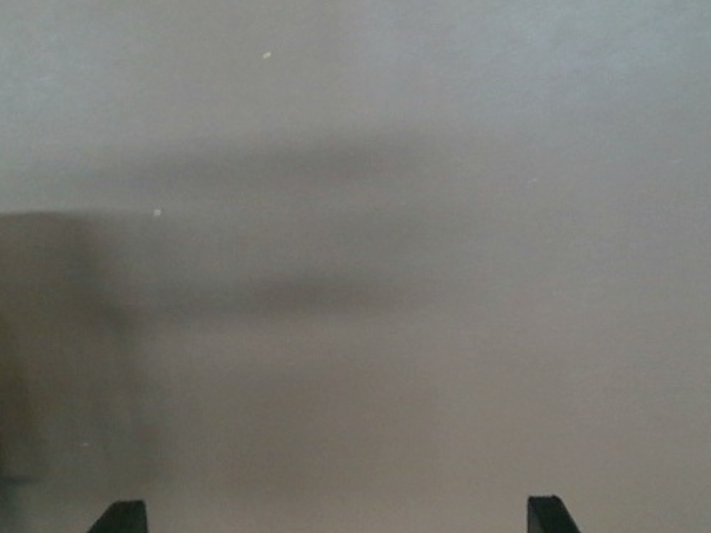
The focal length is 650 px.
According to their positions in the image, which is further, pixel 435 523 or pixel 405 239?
pixel 435 523

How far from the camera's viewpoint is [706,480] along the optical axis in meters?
0.528

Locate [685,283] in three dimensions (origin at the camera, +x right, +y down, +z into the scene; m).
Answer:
(0.255, 0.013, 0.487)

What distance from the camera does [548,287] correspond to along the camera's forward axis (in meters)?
0.502

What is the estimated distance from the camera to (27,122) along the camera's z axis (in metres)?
0.526

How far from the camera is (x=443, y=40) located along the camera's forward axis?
464 millimetres

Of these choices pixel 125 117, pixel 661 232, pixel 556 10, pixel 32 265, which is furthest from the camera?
pixel 32 265

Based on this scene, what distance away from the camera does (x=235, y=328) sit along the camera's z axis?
55.1 centimetres

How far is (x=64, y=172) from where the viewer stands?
0.534m

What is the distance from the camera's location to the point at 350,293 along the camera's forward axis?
528mm

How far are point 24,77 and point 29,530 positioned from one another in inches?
17.18

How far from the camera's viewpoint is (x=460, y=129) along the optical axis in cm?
47.9

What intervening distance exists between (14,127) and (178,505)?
0.365 m

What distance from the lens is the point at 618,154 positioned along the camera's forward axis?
0.467 metres

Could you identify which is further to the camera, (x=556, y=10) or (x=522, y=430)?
(x=522, y=430)

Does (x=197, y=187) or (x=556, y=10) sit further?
(x=197, y=187)

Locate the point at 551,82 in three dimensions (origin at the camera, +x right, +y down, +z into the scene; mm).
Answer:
(142, -133, 460)

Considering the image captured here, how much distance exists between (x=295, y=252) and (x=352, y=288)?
0.179 feet

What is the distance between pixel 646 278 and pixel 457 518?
26.9 centimetres

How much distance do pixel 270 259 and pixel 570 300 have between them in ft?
0.795

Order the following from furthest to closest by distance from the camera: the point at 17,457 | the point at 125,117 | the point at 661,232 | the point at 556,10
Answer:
1. the point at 17,457
2. the point at 125,117
3. the point at 661,232
4. the point at 556,10

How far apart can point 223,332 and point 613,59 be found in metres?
0.373

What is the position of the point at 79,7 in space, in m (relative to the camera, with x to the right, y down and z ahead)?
(-0.209, -0.196, 0.495)
